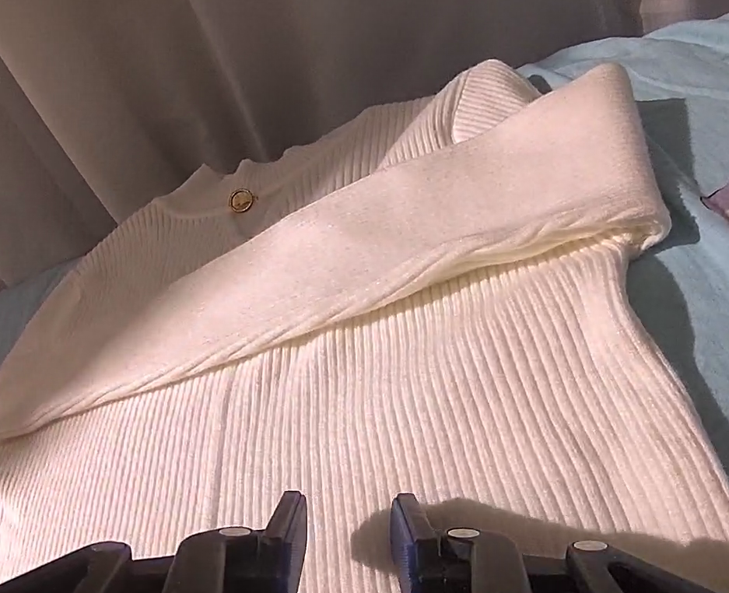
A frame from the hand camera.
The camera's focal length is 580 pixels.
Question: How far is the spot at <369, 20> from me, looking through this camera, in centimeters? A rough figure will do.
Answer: 44 centimeters

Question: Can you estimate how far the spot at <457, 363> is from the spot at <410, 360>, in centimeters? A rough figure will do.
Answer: 2 centimeters

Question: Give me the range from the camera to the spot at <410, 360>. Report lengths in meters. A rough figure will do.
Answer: 0.21 meters

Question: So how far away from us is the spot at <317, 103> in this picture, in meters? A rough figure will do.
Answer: 0.49 meters

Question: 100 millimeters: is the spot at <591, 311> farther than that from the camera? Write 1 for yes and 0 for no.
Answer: 1

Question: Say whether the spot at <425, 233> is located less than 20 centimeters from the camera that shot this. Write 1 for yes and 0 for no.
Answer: 0

